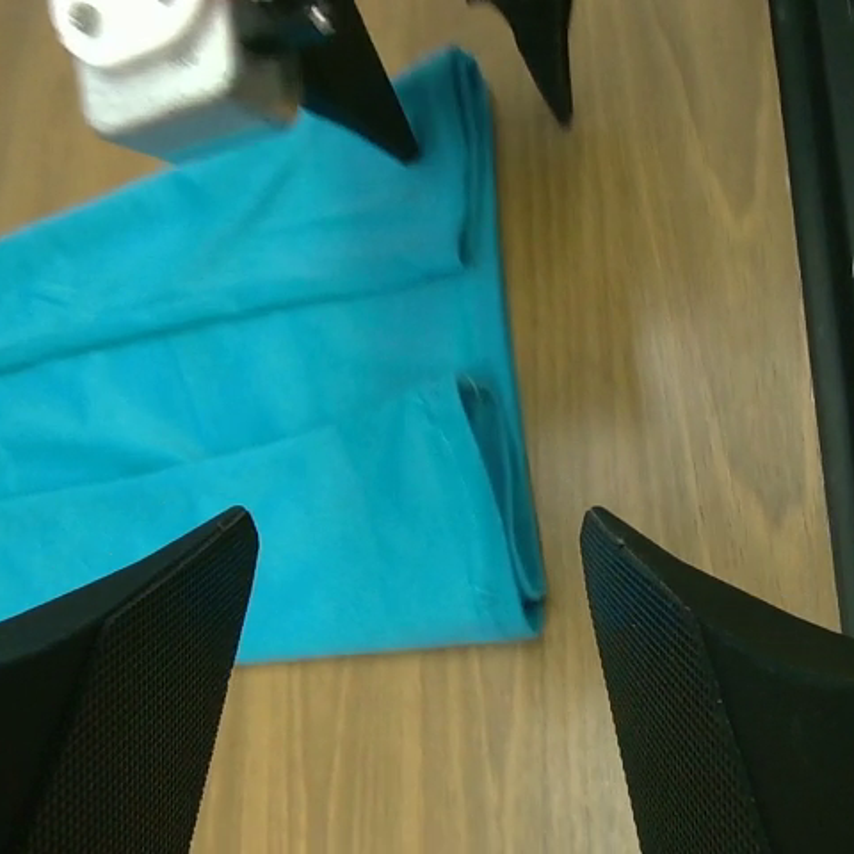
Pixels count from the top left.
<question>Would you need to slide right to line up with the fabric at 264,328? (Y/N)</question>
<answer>N</answer>
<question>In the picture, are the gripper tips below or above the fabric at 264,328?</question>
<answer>below</answer>
